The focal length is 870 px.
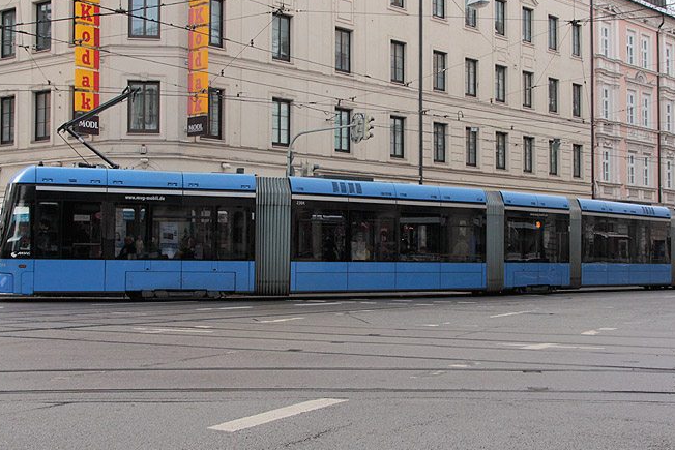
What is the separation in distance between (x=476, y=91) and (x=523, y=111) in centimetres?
368

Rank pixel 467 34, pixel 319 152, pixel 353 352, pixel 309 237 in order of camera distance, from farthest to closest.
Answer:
pixel 467 34
pixel 319 152
pixel 309 237
pixel 353 352

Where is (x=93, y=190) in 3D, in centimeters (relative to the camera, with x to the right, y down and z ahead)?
(-568, -80, 2031)

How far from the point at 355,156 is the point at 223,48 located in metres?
7.57

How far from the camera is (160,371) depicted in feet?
31.2

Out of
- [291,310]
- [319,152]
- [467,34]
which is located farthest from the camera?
[467,34]

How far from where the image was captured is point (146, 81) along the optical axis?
3048 centimetres

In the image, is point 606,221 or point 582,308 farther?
point 606,221

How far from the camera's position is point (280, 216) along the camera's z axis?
22030 millimetres

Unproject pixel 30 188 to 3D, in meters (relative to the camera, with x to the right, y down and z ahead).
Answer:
(-6.99, -0.83, 19.88)

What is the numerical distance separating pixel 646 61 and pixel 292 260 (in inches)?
1498

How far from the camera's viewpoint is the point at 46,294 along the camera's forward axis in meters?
20.4

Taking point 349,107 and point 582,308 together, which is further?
point 349,107

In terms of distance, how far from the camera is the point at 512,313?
1900 cm

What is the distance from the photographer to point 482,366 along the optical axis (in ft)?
33.7

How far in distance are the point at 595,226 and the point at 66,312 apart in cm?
1875

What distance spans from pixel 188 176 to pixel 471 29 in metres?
24.1

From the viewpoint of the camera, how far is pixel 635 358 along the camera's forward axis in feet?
36.7

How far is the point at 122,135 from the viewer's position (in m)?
30.2

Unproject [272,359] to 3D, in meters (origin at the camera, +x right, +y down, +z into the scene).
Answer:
(-0.78, 1.63, 10.58)

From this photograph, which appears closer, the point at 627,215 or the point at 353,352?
the point at 353,352

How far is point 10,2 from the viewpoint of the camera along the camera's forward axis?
33101mm

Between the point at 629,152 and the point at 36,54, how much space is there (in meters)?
34.0
